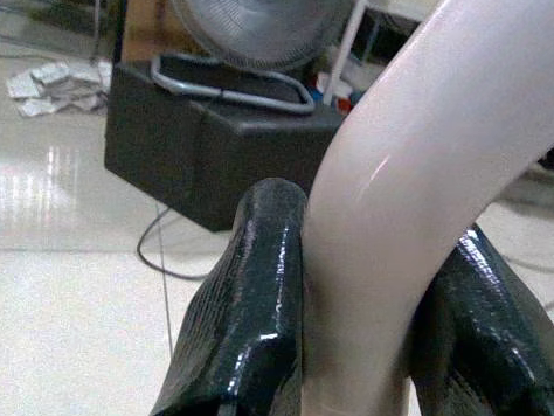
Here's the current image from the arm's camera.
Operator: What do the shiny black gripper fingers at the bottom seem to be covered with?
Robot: They seem to be covered with a glossy plastic or rubbery material.
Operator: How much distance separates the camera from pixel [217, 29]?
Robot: about 96.3 centimetres
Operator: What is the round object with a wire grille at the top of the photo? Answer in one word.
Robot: Fan
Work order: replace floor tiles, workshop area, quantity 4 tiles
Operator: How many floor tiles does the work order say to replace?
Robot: The work order says to replace 4 tiles.
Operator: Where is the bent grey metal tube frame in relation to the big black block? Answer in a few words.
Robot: On top of it
